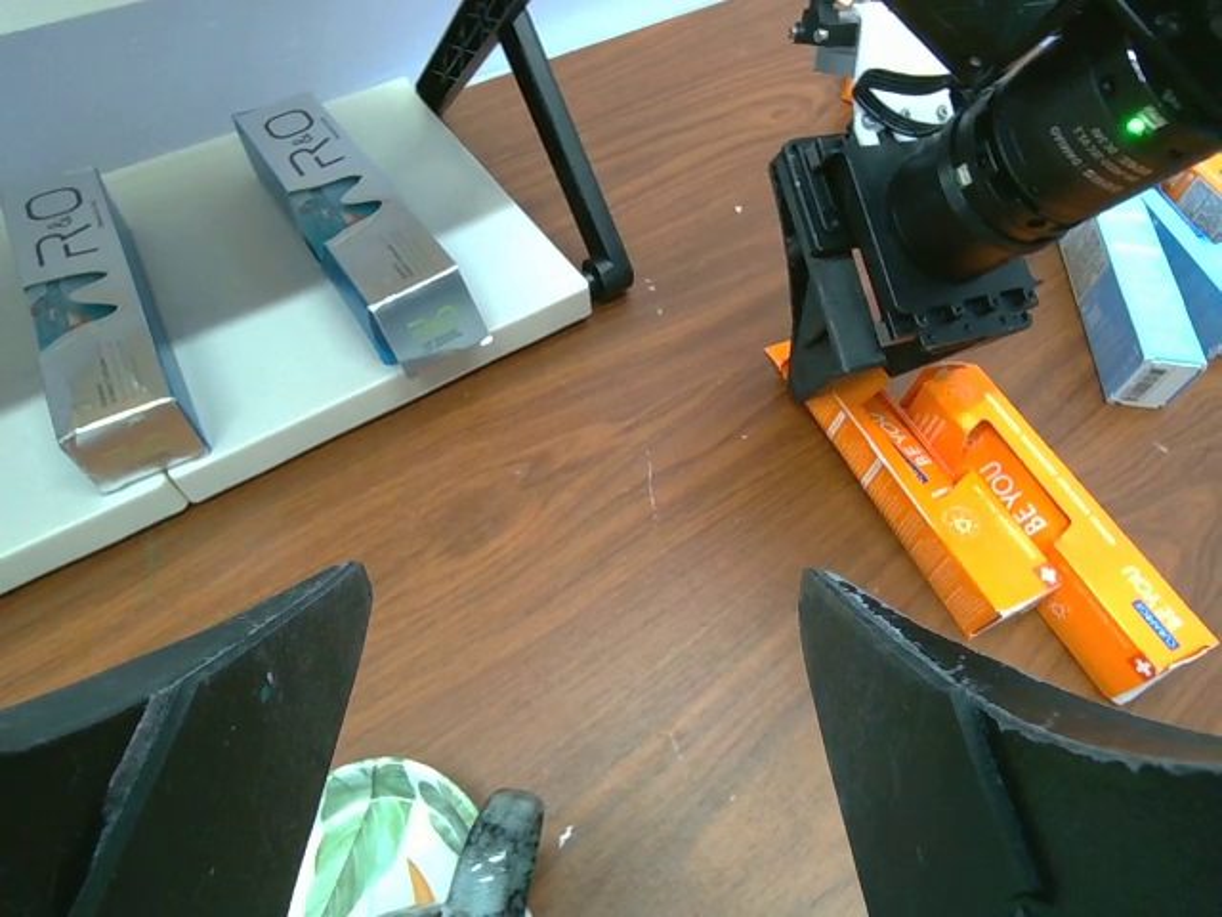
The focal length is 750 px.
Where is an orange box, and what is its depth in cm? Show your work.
Position in the image: (1114, 612)
Opposite edges: (913, 384), (1166, 673)
Size in the image = √((1166 − 913)² + (673 − 384)²) = 384 px
True size ≈ 16.3 cm
Depth = focal length × true size ÷ size in the image = 750 × 16.3 ÷ 384 = 31.8 cm
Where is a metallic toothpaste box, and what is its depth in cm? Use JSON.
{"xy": [125, 425], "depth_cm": 30.7}
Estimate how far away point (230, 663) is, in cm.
9.6
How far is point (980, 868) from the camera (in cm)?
7.5
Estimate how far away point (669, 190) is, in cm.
49.8
